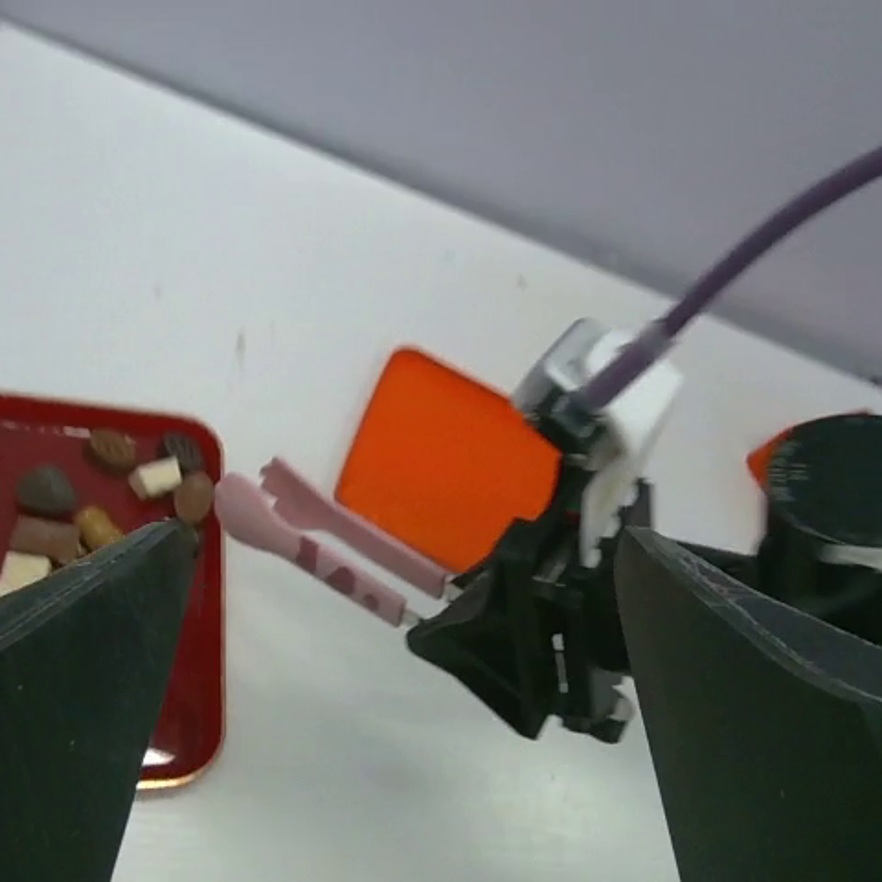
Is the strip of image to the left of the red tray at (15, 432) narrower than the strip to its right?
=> Yes.
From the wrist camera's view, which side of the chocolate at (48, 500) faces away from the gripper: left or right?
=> Left.
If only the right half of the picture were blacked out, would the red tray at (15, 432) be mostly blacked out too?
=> No.
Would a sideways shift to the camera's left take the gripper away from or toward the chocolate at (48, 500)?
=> Toward.
